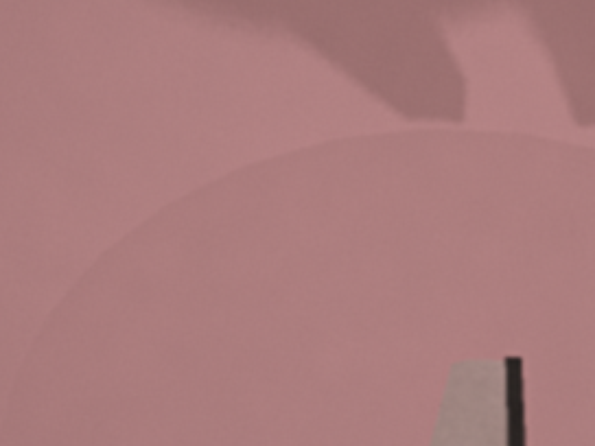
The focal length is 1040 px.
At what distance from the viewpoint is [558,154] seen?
4.92 inches

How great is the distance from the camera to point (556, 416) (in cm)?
14.2

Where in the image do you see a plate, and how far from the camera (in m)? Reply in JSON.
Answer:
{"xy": [381, 125], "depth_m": 0.127}

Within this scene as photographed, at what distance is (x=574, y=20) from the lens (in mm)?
112

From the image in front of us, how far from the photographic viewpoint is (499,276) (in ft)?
0.439
